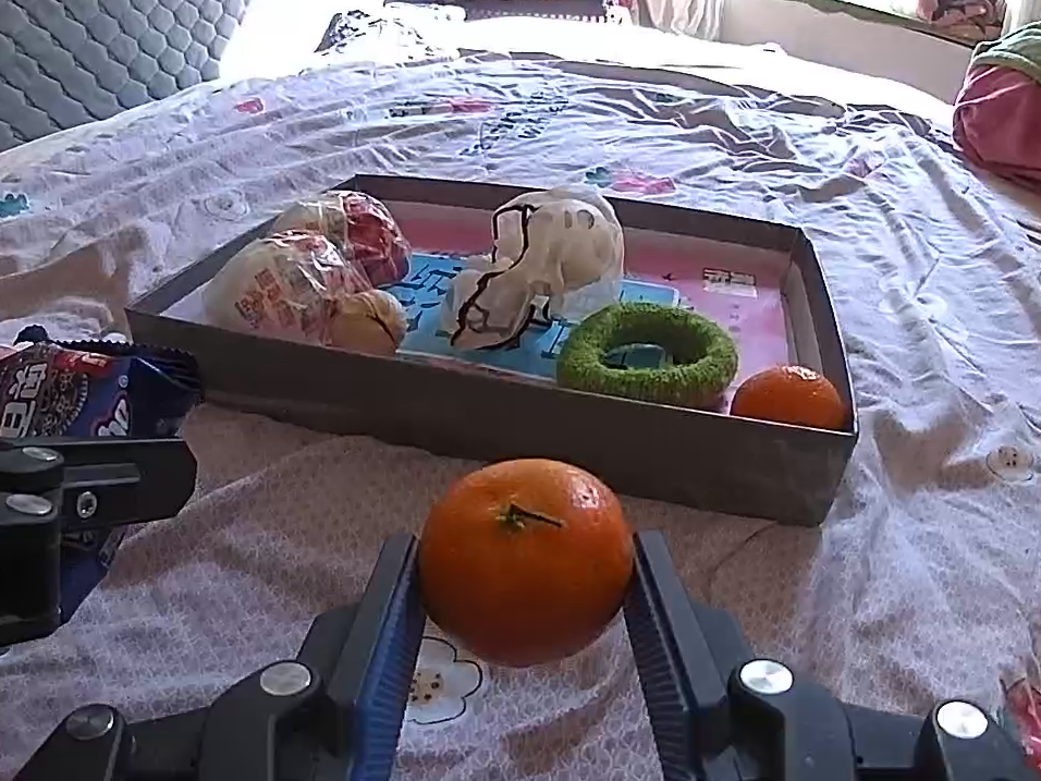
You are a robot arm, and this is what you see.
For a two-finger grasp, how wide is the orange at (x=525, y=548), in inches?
1.4 inches

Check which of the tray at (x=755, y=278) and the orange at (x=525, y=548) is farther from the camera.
The tray

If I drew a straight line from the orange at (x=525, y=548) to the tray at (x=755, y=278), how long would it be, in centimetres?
32.0 centimetres

